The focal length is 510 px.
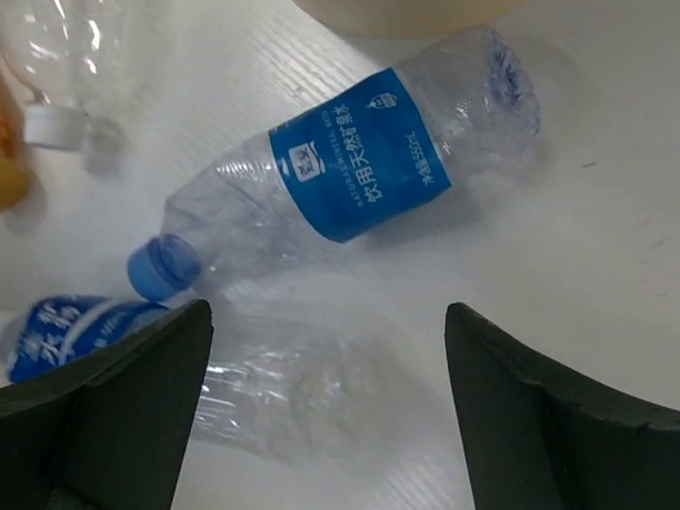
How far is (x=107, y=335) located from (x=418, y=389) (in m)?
0.155

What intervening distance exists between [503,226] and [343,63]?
0.121 m

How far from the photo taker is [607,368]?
23.2 cm

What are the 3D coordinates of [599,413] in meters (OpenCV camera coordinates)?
(0.035, 0.022, 0.069)

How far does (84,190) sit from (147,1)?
0.404 feet

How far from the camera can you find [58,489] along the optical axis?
7.3cm

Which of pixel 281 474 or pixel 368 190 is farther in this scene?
pixel 281 474

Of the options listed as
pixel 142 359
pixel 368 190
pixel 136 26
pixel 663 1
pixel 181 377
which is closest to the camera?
pixel 142 359

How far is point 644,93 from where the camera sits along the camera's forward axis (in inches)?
8.96

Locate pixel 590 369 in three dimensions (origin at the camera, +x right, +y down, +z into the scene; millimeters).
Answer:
(117, 53, 234)

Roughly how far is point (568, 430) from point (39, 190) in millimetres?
355

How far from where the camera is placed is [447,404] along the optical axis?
25.3 centimetres

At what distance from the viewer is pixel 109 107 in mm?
315

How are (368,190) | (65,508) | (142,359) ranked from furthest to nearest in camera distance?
(368,190), (142,359), (65,508)

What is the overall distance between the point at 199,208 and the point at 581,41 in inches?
7.76

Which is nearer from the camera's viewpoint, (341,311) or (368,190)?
(368,190)

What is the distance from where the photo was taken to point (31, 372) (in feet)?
0.829

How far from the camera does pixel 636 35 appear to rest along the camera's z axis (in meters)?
0.229

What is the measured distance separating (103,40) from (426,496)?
32.3 cm

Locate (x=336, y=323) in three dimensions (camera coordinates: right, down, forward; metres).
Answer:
(-0.002, 0.036, 0.270)

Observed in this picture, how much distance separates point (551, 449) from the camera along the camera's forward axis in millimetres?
73

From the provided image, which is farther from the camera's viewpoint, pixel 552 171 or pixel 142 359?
pixel 552 171

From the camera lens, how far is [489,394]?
0.104m
